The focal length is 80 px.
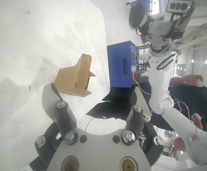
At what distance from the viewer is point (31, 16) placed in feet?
0.625

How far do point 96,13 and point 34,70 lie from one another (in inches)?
19.59

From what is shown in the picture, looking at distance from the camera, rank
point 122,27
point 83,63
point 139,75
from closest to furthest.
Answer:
point 83,63 → point 139,75 → point 122,27

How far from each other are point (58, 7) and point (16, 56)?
0.230 m

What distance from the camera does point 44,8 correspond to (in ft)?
0.705

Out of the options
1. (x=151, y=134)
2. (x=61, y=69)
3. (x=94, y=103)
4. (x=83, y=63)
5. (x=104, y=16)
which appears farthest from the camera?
(x=104, y=16)

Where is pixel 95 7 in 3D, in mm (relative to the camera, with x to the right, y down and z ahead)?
(-31, -466, 440)

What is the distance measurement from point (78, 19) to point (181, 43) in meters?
7.966

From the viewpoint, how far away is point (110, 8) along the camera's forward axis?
6.796 feet

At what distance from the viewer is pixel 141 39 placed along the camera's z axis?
20.052 feet

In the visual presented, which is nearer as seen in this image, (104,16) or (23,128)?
(23,128)

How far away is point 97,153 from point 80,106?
1.130 ft

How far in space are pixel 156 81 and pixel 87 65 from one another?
0.360 metres

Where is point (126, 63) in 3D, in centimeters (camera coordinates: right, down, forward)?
(22.6, -18.8, 67.3)

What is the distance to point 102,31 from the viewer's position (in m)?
0.522

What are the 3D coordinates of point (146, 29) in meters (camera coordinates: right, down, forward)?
(0.129, -0.156, 0.208)

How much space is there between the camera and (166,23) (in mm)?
180

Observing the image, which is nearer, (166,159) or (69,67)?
(69,67)

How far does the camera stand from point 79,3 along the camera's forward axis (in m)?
0.335

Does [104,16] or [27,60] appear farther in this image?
[104,16]

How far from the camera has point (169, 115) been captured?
39.7 cm

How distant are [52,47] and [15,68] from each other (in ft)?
0.404

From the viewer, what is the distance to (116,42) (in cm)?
261.1
